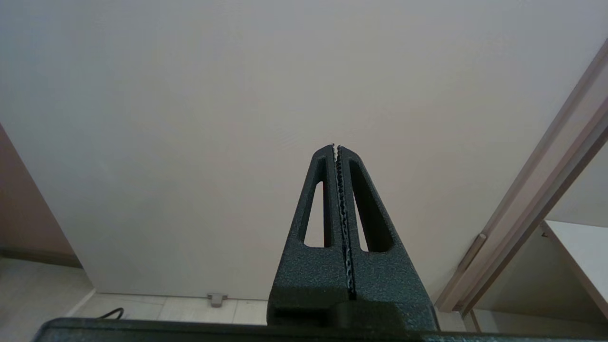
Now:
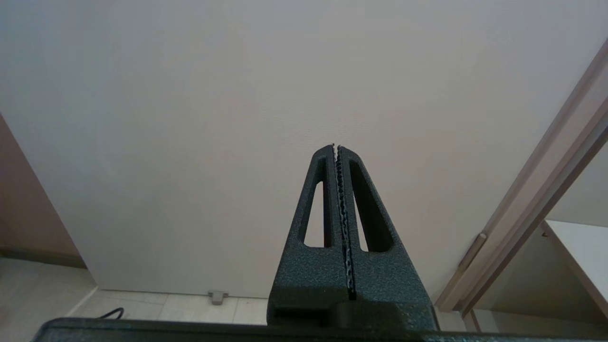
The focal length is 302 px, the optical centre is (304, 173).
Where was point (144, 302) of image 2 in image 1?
[144, 303]
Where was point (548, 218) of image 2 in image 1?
[547, 219]
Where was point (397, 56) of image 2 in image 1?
[396, 56]
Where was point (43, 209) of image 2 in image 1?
[42, 210]
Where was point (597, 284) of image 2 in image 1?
[596, 285]
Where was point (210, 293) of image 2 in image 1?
[209, 296]
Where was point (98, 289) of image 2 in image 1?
[96, 291]
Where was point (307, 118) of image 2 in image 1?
[306, 118]
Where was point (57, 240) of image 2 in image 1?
[57, 241]
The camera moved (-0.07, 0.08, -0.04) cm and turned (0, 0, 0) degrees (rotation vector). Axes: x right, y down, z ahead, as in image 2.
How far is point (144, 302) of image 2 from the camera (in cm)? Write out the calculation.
Match in image 1: (144, 303)
Lens distortion: small
Without the rotation = (144, 303) rotated by (0, 0, 0) degrees = (144, 303)
Shift in y = 303 - 302 = 1 px, too small to triangulate
Depth by eye: about 79.9 cm
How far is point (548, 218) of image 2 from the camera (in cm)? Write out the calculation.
Match in image 1: (547, 219)
Lens distortion: too large to triangulate
Depth by eye: about 56.1 cm
